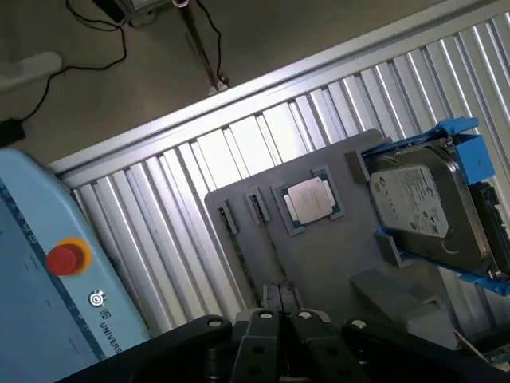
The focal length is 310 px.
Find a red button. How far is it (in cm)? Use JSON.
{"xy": [64, 259], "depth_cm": 29.0}
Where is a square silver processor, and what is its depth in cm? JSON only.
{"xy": [311, 200], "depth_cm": 33.0}
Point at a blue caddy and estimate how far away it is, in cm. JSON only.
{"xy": [476, 159], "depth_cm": 19.0}
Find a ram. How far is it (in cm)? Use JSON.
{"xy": [241, 256], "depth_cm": 34.5}
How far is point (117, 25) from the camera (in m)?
1.218
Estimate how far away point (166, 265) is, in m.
0.354
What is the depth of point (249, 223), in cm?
34.3
